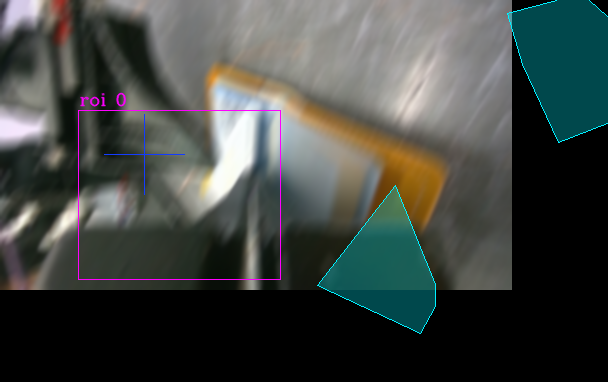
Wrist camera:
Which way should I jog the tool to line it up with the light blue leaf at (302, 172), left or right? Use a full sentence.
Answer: In the photo, the light blue leaf at (302, 172) is found to the right of the gripper.
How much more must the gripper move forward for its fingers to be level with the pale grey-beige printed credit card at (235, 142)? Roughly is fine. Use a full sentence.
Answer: Along the tool axis, the pale grey-beige printed credit card at (235, 142) sits beyond the tool tip by 2 cm.
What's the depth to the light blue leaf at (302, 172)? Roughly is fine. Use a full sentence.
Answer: The light blue leaf at (302, 172) appears at a camera distance of 13 cm.
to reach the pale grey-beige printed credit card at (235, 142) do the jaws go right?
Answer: no
